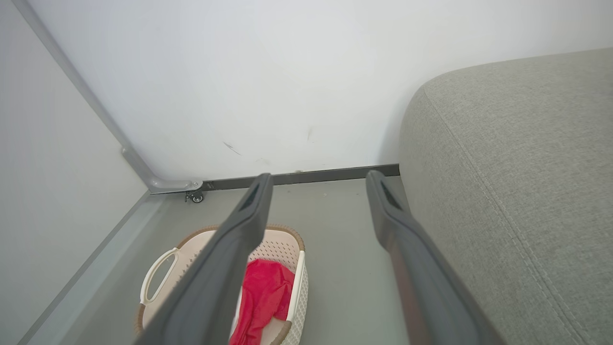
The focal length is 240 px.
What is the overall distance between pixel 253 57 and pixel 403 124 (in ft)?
1.21

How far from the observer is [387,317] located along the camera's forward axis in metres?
0.45

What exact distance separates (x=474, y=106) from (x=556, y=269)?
22.6 centimetres

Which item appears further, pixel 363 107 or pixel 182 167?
pixel 182 167

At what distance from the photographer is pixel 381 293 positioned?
1.605ft

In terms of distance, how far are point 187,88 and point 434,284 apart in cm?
69.6

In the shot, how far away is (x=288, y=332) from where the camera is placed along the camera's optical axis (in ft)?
1.09

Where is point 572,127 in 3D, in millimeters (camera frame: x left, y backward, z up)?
(-273, -230, 43)

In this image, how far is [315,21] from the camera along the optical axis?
1.559ft

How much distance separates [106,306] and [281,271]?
1.607ft

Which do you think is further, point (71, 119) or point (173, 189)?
point (173, 189)

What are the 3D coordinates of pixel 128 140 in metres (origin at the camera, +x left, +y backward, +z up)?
(0.577, -0.748, 0.096)

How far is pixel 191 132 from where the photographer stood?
0.71m

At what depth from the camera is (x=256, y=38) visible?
512 millimetres

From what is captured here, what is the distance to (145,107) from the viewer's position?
665mm

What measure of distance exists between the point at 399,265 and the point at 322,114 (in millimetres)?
572

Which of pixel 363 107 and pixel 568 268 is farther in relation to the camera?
pixel 363 107

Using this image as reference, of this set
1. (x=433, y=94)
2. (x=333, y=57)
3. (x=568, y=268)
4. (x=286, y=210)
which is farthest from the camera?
(x=286, y=210)

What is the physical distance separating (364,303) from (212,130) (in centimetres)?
59.6

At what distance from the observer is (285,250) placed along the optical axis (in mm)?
502

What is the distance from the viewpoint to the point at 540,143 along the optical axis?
0.23 meters

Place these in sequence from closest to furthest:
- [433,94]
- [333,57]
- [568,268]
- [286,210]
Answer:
[568,268] < [433,94] < [333,57] < [286,210]

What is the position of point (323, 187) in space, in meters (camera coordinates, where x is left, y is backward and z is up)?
(-0.054, -0.767, -0.056)
